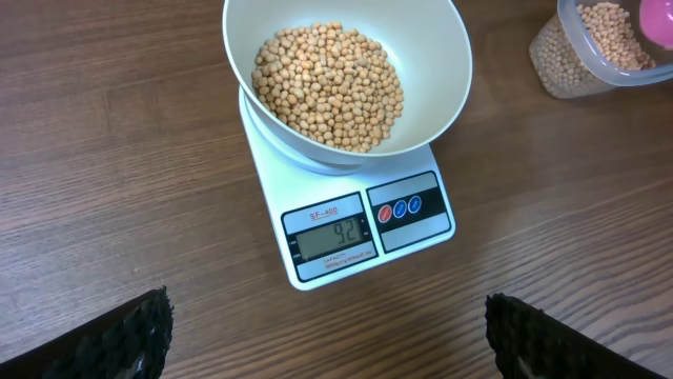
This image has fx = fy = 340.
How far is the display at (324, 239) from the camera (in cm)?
26.9
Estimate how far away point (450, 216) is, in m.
0.298
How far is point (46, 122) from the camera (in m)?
0.259
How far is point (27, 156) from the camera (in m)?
0.250
